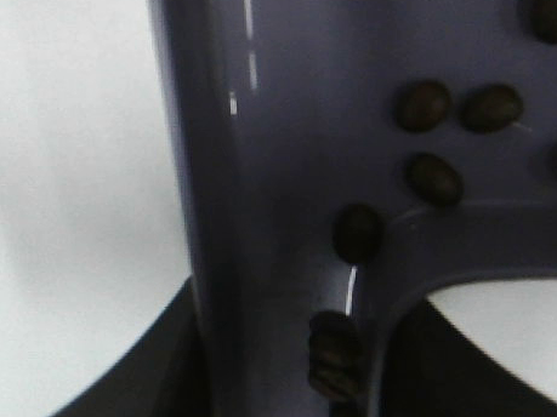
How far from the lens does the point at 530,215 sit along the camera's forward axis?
12.1cm

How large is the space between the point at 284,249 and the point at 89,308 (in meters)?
0.052

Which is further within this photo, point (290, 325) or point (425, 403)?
point (290, 325)

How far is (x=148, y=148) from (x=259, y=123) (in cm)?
2.4

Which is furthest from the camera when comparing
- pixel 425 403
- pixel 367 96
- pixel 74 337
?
pixel 74 337

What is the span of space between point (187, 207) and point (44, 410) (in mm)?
78

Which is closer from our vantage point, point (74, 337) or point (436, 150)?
point (436, 150)

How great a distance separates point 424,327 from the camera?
0.096 meters

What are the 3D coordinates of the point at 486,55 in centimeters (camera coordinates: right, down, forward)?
(3.9, -2.9, 11.1)

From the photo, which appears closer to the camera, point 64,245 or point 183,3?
point 183,3

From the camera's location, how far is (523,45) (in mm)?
109

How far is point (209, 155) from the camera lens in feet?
0.398

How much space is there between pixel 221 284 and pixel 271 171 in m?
0.028

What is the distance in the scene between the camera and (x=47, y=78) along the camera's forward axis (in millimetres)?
121

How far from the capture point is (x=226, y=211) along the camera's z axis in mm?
126

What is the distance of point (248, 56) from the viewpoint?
0.114 meters

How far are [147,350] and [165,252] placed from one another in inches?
1.93

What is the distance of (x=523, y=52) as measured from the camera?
11.0 centimetres

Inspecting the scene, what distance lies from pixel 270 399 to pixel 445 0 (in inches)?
3.76

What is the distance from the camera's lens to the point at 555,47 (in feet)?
0.358

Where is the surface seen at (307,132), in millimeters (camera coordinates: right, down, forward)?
(6, -15, 119)

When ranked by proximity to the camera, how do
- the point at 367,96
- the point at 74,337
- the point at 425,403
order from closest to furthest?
the point at 425,403 → the point at 367,96 → the point at 74,337

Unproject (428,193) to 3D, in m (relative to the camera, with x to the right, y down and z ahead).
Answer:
(0.030, -0.003, 0.119)
